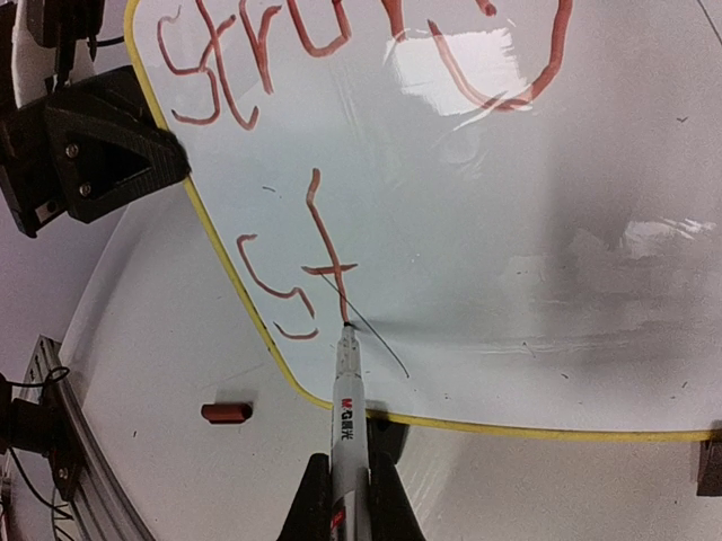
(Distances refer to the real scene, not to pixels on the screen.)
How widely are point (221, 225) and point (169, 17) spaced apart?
84 mm

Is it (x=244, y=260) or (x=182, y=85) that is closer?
(x=182, y=85)

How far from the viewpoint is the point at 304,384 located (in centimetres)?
18.9

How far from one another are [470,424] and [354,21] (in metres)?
0.15

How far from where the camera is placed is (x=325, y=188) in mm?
119

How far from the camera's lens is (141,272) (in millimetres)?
411

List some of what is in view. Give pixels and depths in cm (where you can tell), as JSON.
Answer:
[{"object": "white marker", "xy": [348, 395], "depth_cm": 11.1}, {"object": "cap", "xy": [226, 413], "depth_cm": 24.1}, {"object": "black stand clip", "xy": [711, 468]}]

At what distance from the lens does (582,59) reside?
67 millimetres

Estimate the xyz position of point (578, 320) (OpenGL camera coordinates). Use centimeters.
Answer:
(6.8, -1.4, -10.3)

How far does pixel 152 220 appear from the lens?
1.492 feet

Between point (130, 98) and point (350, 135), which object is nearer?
point (350, 135)

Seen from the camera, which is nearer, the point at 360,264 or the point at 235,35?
the point at 235,35

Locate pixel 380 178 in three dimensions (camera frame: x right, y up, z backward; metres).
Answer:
(0.008, 0.027, -0.109)

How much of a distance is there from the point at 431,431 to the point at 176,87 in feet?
0.62

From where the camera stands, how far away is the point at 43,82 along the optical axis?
0.453 feet

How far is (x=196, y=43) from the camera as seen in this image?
4.21 inches

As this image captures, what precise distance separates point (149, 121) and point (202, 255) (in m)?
0.23

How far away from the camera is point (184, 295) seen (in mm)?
340
